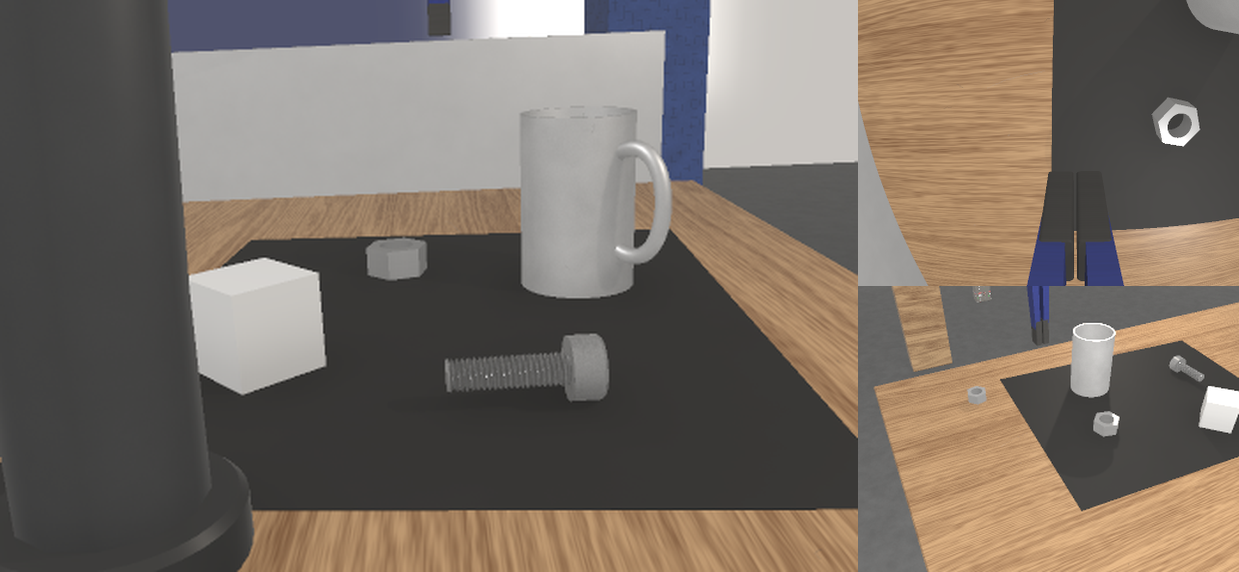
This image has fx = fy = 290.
Give the depth of the nut at (1184,128) relative to the camera. (Unit: metres)
=> 0.256 meters.
Looking at this photo, is point (1012,28) farther from the camera than point (921,261)?
=> No.
What's the straight distance from the nut at (1184,128) over to point (859,133) in metres?
=> 0.561 meters.
need distance point (1156,144) to point (893,78)
(Unit: metres)
=> 0.270 meters.
What's the distance between point (1012,28) and point (985,45) in metres?
=> 0.028 meters.
Now find how far point (1187,51) is from point (921,261). (Unit: metres)
=> 0.422 meters.
Point (893,78) — depth in metres?
=> 0.259 meters.
Depth reading at point (1156,144) in metres?
=> 0.276 meters.
